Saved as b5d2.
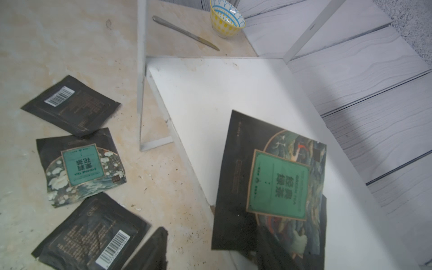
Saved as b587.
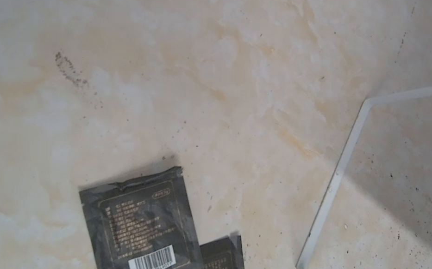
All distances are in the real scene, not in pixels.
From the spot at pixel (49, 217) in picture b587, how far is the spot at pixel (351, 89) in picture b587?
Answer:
roughly 32.4cm
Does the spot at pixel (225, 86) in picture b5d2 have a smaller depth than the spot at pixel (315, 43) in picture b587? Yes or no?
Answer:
yes
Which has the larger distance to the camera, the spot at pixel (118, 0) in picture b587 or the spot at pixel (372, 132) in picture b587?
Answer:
the spot at pixel (372, 132) in picture b587
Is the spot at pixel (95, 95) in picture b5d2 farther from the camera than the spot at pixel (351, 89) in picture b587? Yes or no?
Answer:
no
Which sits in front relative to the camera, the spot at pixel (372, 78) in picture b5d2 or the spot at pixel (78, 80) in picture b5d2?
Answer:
the spot at pixel (78, 80) in picture b5d2
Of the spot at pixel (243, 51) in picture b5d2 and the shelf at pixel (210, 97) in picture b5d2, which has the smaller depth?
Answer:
the shelf at pixel (210, 97) in picture b5d2
